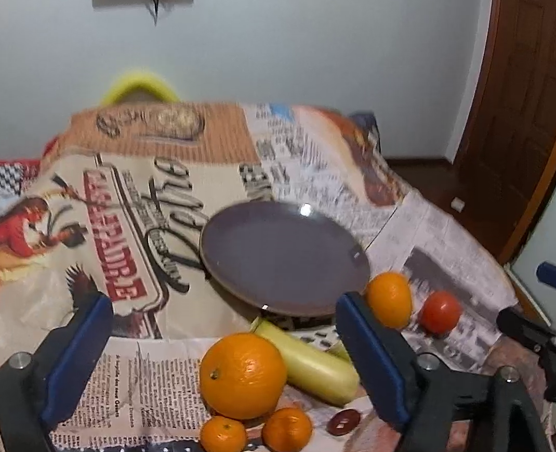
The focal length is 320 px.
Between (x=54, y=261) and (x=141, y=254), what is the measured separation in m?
0.098

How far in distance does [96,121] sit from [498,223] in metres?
2.180

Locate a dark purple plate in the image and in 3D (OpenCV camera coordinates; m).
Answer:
(285, 259), at (0.008, 0.038, 0.367)

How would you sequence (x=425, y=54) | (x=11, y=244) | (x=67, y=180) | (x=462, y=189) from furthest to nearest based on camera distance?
(x=462, y=189), (x=425, y=54), (x=67, y=180), (x=11, y=244)

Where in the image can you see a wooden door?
(537, 56)

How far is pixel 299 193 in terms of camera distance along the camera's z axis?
506 mm

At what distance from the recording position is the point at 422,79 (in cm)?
168.1

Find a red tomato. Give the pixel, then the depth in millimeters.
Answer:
(439,312), 311 millimeters

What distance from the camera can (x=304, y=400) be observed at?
0.241 m

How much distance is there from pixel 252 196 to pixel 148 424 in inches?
13.76

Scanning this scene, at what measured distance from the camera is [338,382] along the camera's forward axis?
0.234m

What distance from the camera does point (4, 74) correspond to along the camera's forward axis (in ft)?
2.786

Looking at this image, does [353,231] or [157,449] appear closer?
[157,449]

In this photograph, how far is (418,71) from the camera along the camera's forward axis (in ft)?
5.358

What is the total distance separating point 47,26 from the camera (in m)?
0.832

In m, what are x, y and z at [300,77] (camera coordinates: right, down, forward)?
(0.125, -0.706, 1.419)

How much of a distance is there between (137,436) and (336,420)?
5.92 inches

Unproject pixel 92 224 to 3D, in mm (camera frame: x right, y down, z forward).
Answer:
(-223, 1, 341)

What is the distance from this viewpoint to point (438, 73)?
168.8cm

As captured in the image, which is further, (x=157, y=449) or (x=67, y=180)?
(x=67, y=180)
